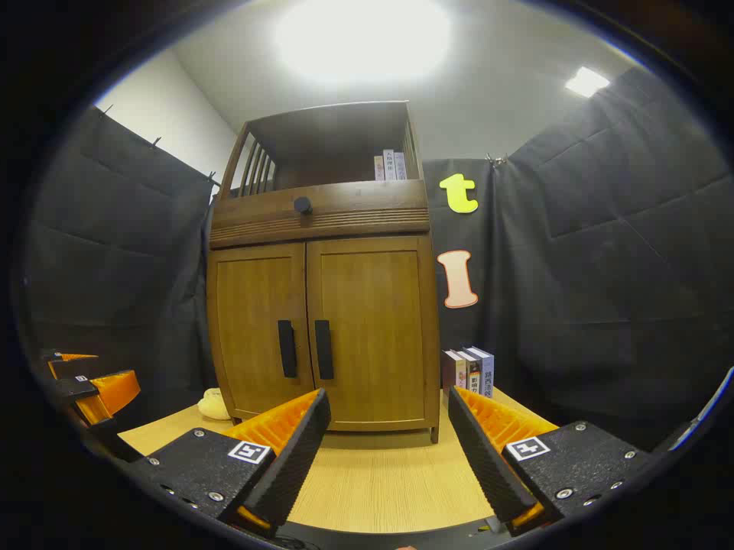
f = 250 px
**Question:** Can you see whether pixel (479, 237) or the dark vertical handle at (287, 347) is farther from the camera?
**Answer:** Pixel (479, 237).

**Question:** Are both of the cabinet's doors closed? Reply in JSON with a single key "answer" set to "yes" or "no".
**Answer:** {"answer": "yes"}

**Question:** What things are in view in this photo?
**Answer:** In view are a wooden cabinet, some books, a yellow letter t, a pinkish letter-shaped cutout, dark curtains, a light wooden table, a pale yellow object, ceiling lights and the gripper's black and orange fingers.

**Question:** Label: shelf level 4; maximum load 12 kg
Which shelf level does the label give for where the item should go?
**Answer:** The label gives shelf level 4.

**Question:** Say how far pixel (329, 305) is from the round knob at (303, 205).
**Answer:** 27.5 cm.

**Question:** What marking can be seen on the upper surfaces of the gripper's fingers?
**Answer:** Each finger has a small black-and-white square marker on it.

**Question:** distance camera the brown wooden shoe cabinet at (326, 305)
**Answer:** 56.2 cm.

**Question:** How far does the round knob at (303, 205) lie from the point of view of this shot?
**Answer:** 54.9 cm.

